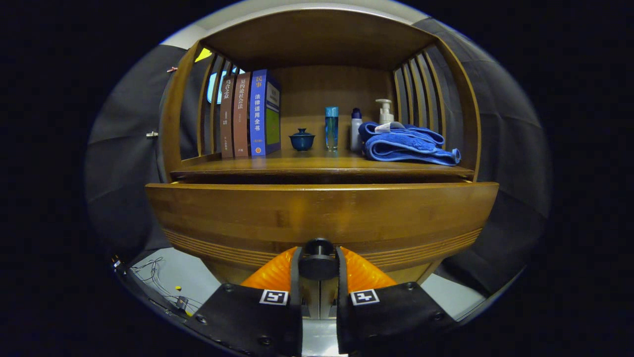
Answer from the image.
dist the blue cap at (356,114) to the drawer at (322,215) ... 14.7 inches
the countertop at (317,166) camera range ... 8.1 inches
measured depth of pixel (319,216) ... 5.5 inches
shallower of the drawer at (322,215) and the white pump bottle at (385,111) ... the drawer
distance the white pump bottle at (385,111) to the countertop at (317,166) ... 13.7 inches
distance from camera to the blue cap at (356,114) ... 15.7 inches
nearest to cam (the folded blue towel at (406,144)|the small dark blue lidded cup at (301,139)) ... the folded blue towel
